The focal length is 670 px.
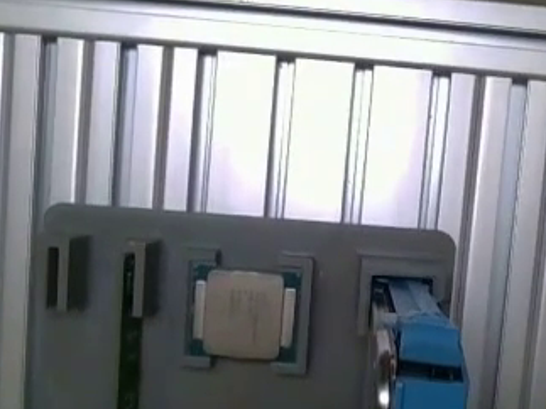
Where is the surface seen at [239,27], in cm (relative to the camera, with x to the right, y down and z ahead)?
(-1.6, -8.7, 34.0)

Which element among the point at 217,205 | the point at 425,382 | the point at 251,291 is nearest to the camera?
the point at 425,382

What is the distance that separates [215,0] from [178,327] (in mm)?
162

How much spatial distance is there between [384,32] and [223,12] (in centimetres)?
8.0

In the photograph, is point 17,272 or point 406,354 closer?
point 406,354

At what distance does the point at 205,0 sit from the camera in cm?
34.1

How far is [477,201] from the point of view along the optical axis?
0.33 metres

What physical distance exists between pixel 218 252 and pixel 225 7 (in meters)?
0.12

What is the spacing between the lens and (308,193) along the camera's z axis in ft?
1.11

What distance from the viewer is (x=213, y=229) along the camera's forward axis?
337mm

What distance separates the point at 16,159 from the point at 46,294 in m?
0.07

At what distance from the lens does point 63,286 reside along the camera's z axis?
325 millimetres

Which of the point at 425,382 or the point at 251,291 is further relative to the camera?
the point at 251,291

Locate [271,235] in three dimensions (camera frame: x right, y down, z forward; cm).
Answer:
(0.0, 1.6, 33.3)

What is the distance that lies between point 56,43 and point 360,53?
153 millimetres

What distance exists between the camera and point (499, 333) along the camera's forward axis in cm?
33.0

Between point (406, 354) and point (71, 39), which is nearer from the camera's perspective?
point (406, 354)

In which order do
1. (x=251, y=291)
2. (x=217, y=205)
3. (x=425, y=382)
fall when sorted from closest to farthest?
(x=425, y=382) → (x=251, y=291) → (x=217, y=205)

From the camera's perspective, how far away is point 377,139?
33.4 centimetres

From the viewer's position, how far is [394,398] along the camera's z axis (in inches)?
7.12

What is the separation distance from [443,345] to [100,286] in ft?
0.67

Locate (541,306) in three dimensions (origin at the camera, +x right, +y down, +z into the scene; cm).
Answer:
(13.8, 5.2, 32.6)

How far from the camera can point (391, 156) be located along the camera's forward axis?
1.095 ft
